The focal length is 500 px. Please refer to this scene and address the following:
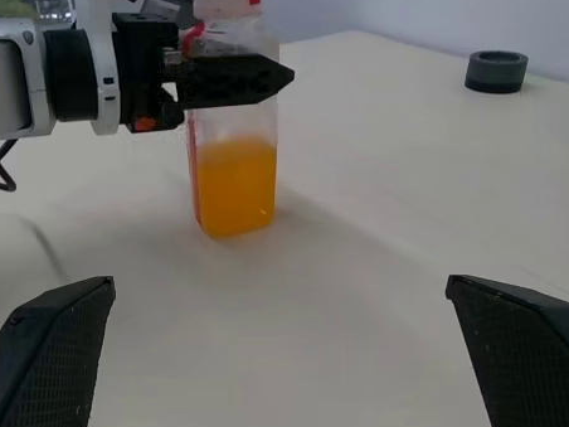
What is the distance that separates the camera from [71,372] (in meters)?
0.07

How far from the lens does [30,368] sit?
61 millimetres

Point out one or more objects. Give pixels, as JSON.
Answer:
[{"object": "small clear plastic bottle", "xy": [234, 113]}]

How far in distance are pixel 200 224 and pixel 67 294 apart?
0.28 m

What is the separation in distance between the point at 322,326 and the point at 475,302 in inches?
7.36

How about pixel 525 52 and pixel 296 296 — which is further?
pixel 525 52

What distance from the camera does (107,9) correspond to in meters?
0.26

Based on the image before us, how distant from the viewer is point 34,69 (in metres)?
0.25

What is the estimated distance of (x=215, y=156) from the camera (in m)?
0.32

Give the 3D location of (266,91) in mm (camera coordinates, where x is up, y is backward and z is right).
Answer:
(73, -304, -11)

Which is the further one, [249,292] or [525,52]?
[525,52]

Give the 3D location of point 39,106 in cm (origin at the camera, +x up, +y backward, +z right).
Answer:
(5.8, -25.9, -13.2)

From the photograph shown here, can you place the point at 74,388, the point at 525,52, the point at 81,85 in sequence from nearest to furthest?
the point at 74,388 → the point at 81,85 → the point at 525,52

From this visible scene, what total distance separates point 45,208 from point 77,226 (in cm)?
4.2

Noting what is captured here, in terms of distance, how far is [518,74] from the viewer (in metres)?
0.61

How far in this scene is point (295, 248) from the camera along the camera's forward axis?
345mm

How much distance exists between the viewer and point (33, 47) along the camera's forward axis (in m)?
0.25

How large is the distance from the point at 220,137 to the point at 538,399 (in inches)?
10.10
